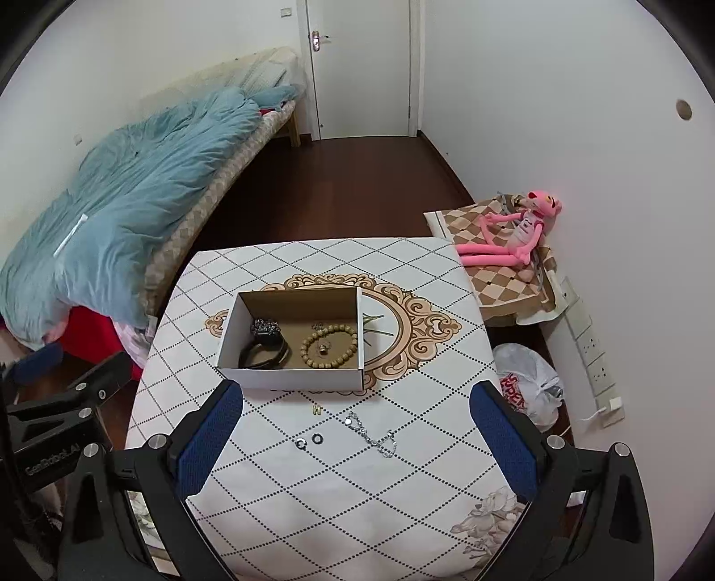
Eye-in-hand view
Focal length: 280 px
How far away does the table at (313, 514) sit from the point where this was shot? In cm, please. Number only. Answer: 24.7
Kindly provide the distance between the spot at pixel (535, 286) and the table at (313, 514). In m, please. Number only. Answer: 0.821
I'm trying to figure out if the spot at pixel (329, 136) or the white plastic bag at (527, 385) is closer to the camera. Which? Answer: white plastic bag at (527, 385)
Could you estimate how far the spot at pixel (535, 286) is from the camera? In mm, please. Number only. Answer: 719
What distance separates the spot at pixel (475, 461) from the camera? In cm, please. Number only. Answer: 27.5
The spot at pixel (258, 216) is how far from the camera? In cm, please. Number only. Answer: 138.2
